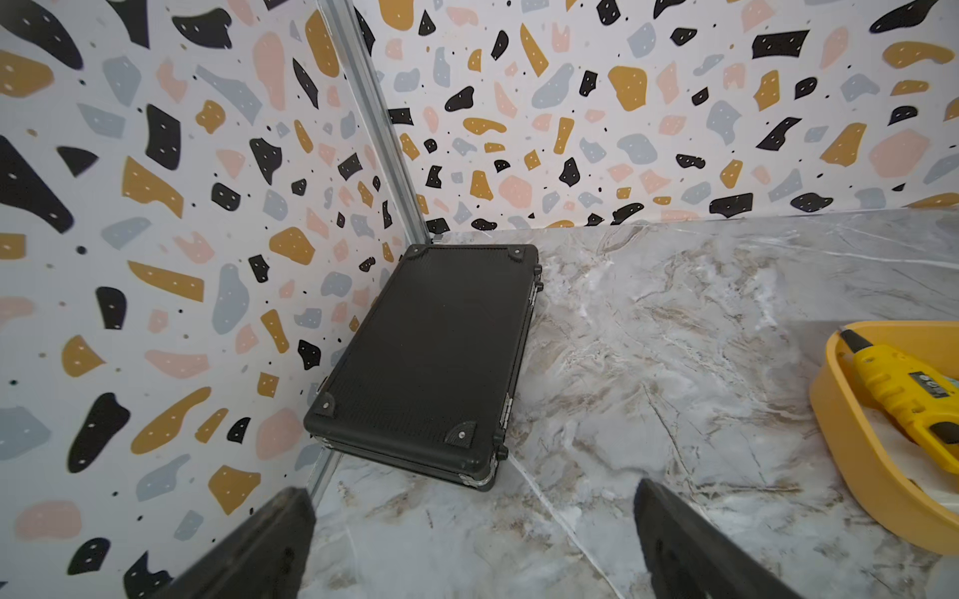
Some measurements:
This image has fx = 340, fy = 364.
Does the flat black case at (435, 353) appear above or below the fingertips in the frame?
The flat black case at (435, 353) appears above the fingertips in the frame.
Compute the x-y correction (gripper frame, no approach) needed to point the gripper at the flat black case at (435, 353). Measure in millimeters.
In the end effector's frame, pointing the fingers straight at the flat black case at (435, 353) calls for a shift of 42 millimeters left and 120 millimeters down.
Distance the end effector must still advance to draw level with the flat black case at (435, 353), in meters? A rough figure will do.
The axial distance from the jaws to the flat black case at (435, 353) is 0.25 meters.
